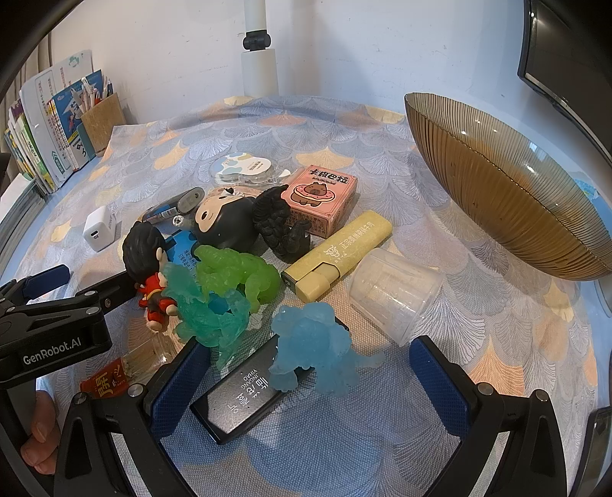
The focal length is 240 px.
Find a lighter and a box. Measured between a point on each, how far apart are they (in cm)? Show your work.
Lighter: at (338, 254), depth ≈ 13.3 cm
Box: at (319, 197), depth ≈ 15.2 cm
Gap across the image ≈ 4.1 cm
Depth gap = 15.2 - 13.3 = 1.9 cm
Straight-line distance = √(gap across the image² + depth gap²) = √(4.1² + 1.9²) = 4.5 cm
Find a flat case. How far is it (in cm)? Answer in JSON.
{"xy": [239, 397], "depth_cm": 8.7}
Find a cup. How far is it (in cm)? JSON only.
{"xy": [395, 293], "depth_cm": 13.0}
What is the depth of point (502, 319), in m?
0.12
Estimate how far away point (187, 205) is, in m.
0.13
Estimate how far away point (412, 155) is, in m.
0.23
